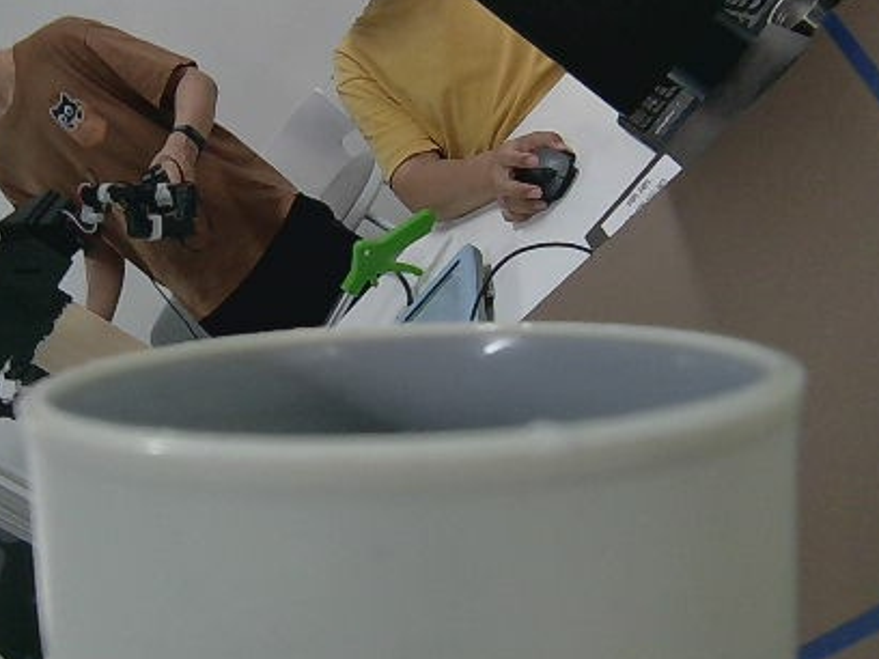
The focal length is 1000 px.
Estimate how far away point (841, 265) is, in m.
0.511
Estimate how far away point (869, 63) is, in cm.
58.5
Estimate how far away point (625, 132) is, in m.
1.107
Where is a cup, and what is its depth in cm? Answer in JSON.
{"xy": [403, 571], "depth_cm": 9.6}
